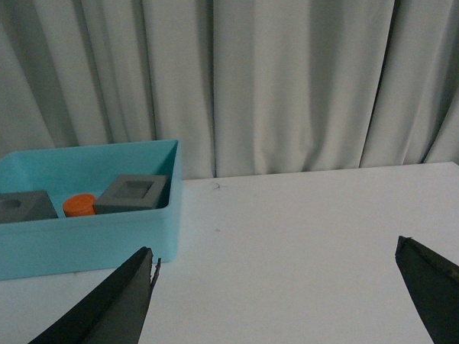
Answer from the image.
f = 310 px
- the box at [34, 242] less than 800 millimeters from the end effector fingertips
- yes
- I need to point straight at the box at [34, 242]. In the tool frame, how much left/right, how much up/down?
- left by 275 millimeters, down by 197 millimeters
